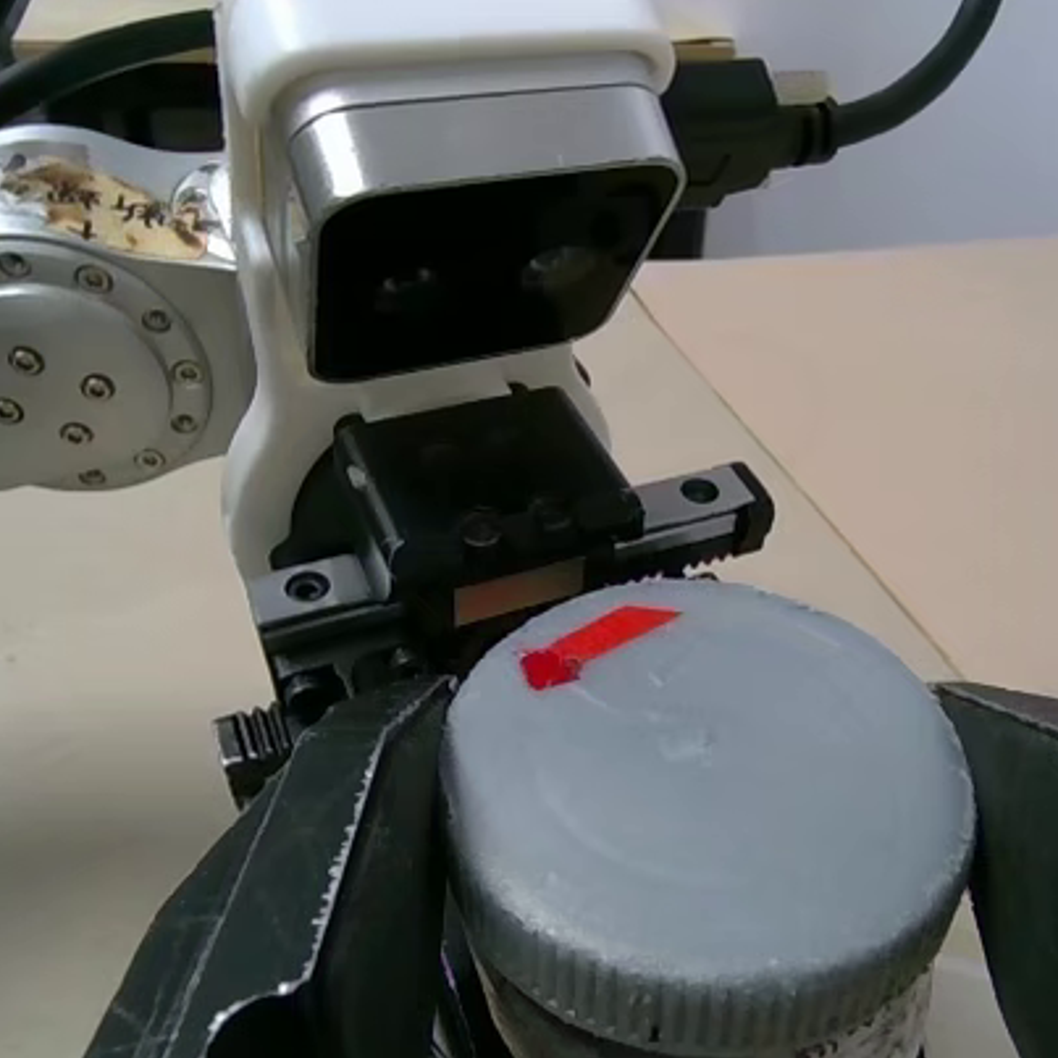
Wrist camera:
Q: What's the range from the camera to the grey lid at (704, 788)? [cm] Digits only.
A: 8.8
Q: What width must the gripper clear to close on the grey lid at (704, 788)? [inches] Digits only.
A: 1.7
